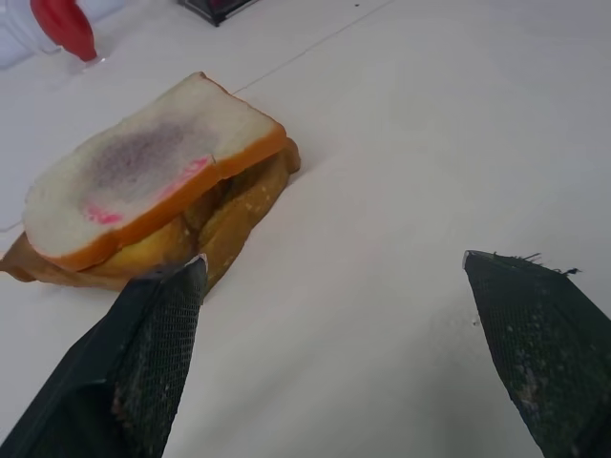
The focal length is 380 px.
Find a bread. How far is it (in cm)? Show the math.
Location: (124, 185)
Opposite edges: (39, 255), (248, 105)
Size in the image = sqrt((248 - 39)^2 + (255 - 105)^2) = 257 px
Physical size: about 12.9 cm
Depth = focal length * physical size / size in the image = 380 * 12.9 / 257 = 19.1 cm
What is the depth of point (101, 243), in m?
0.173
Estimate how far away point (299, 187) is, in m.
0.225
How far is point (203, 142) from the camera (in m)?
0.197
